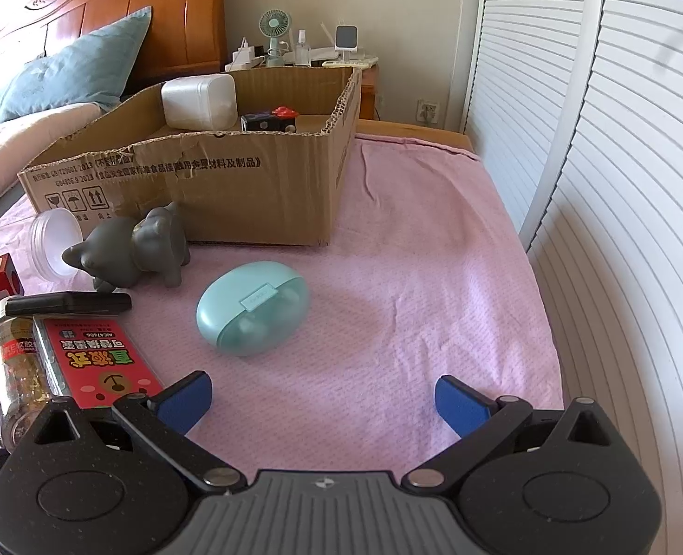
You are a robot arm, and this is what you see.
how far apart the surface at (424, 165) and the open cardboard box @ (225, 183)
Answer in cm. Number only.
19.8
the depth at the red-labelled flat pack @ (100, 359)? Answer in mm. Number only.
128
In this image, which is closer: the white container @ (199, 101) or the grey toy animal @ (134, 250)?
grey toy animal
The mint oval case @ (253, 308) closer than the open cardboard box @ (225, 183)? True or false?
true
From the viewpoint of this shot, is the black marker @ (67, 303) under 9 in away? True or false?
true
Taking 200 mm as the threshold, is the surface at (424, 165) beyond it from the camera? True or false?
true
